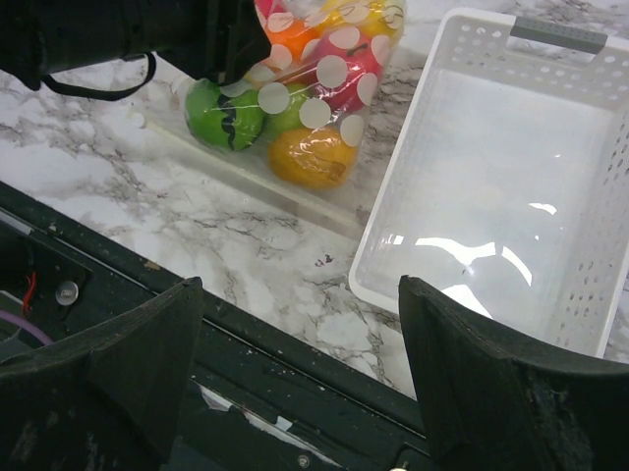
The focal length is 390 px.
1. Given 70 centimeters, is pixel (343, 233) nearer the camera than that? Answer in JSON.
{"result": true}
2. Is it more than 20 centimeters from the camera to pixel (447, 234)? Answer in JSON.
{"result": true}
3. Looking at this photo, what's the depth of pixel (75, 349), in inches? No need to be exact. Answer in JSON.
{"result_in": 3}
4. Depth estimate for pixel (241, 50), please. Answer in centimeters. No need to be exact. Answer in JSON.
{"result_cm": 32}
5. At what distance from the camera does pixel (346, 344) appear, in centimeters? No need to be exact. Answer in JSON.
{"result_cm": 41}
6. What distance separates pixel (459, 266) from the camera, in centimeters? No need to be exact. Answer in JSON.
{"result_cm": 40}
